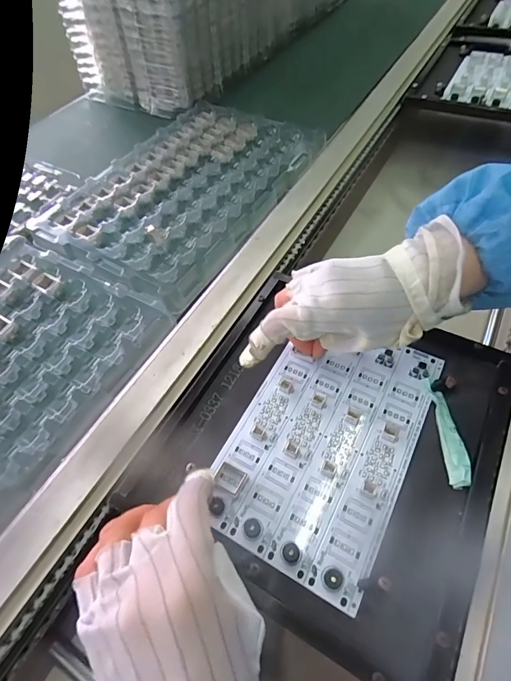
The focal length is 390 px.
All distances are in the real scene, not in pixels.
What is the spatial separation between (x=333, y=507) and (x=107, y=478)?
171 millimetres

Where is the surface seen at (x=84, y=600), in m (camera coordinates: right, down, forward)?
(-0.090, 0.136, 0.202)

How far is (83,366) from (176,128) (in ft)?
1.243

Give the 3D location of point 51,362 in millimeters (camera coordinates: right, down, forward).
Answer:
(-186, 20, 352)

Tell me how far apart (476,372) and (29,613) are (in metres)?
0.378

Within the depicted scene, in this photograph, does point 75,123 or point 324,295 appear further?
point 75,123

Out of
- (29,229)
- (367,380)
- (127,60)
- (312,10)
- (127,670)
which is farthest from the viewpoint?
(312,10)

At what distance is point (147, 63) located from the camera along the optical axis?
0.554 m

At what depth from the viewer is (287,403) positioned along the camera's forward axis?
0.324 meters

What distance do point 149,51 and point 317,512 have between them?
622 mm

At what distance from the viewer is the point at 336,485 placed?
0.282 metres

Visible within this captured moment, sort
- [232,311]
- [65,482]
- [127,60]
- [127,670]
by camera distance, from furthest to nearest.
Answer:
[127,60], [232,311], [65,482], [127,670]

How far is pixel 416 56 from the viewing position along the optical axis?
2.371 ft

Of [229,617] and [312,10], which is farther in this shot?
[312,10]

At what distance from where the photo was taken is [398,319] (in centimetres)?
26.9

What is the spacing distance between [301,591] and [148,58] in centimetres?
66.3

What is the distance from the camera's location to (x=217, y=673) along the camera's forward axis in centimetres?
16.7

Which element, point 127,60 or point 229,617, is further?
point 127,60

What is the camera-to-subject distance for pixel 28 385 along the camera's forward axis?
33.5 centimetres

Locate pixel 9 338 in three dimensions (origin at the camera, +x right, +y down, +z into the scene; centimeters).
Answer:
(-23.0, -0.2, 36.1)

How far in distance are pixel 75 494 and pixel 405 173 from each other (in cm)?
67.1

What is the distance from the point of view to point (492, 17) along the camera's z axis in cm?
79.2

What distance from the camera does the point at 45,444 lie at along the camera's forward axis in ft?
1.003
